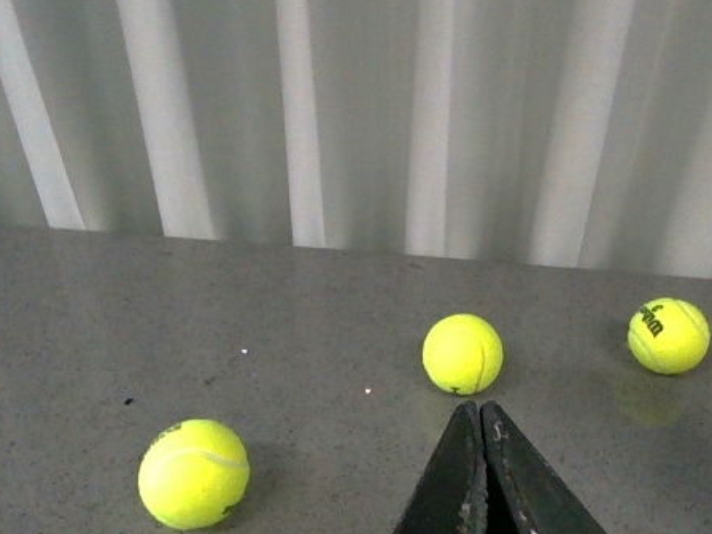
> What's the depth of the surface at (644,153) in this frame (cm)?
66.7cm
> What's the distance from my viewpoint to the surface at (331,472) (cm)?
45.6cm
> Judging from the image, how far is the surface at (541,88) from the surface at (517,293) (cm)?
21.7cm
